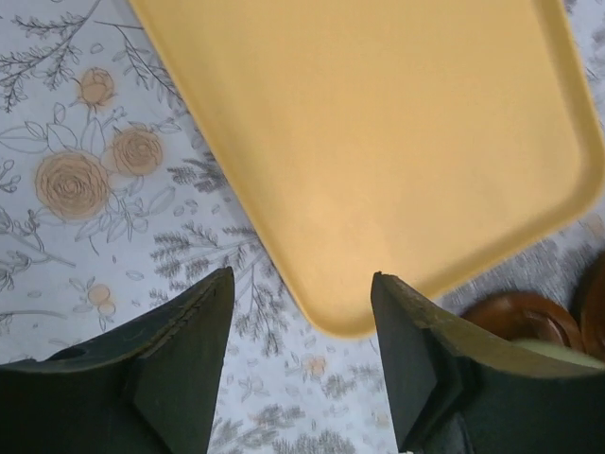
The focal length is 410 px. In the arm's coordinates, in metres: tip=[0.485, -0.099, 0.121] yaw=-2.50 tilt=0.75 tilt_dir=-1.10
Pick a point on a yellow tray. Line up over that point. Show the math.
Yellow tray: pixel (394, 115)
Spot straight below the gripper: (280, 238)
Offset right in the picture ≈ 0.069 m
Offset up in the picture ≈ 0.074 m
Picture right, in the arm's axes = (cos(yaw), sin(yaw)) = (cos(-2.50), sin(-2.50)) = (-0.801, -0.598)
Picture up, in the arm's axes = (-sin(yaw), cos(yaw)) = (0.598, -0.801)
Move = offset right · picture right + offset up · picture up = 0.069 · (-0.801, -0.598) + 0.074 · (0.598, -0.801) = (-0.011, -0.101) m
Goal = tip + move = (0.485, -0.099) + (-0.011, -0.101) = (0.474, -0.200) m
Length of the move = √((-0.011)² + (-0.101)²) = 0.102 m
Lined up already (within 0.02 m)? 0.102 ≥ 0.02, so no
